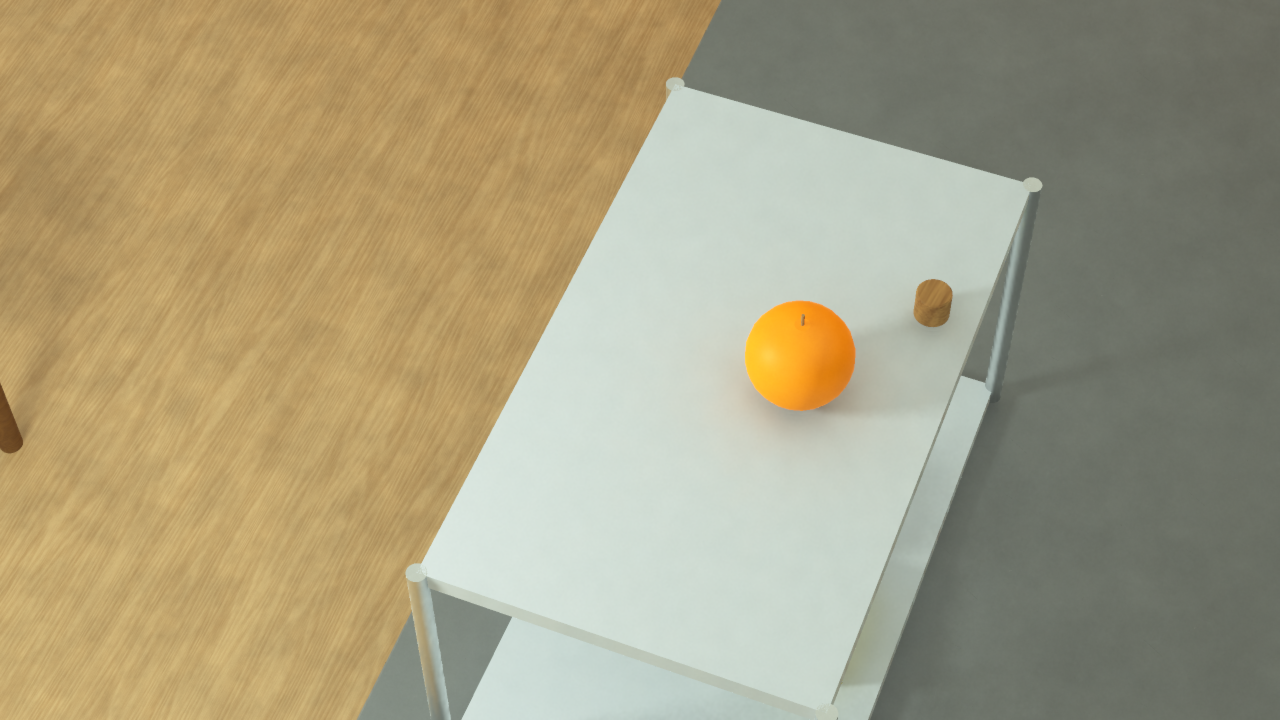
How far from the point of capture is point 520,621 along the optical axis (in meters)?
1.832

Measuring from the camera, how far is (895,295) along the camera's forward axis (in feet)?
5.560

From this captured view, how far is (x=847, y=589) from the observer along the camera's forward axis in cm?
154.4

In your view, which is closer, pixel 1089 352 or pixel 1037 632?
pixel 1037 632

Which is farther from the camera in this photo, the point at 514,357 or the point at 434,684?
the point at 514,357

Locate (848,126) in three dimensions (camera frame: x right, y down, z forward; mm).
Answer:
(197, -220, 2168)

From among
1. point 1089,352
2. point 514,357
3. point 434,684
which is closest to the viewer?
point 434,684

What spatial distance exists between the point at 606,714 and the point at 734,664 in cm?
29.4

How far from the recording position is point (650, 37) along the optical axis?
3.133 metres

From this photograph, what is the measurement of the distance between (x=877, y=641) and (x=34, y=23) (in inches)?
71.67

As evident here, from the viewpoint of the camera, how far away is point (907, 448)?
161.3 centimetres

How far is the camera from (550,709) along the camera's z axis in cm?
178.5

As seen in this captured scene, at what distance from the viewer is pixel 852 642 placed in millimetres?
1520

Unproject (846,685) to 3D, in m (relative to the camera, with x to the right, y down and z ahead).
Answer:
(0.161, 0.254, 1.795)

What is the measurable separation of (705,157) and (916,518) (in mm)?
354

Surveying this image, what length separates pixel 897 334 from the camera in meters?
1.673

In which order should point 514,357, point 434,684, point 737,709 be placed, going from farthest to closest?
point 514,357, point 737,709, point 434,684

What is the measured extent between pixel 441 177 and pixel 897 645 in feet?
4.360

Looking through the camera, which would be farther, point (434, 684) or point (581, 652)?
point (581, 652)

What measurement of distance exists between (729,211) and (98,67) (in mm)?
1607

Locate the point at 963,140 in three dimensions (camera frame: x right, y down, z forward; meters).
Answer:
(0.304, -0.206, 2.156)

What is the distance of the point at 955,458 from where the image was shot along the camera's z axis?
1.922 metres

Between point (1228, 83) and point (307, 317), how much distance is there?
1.192 m
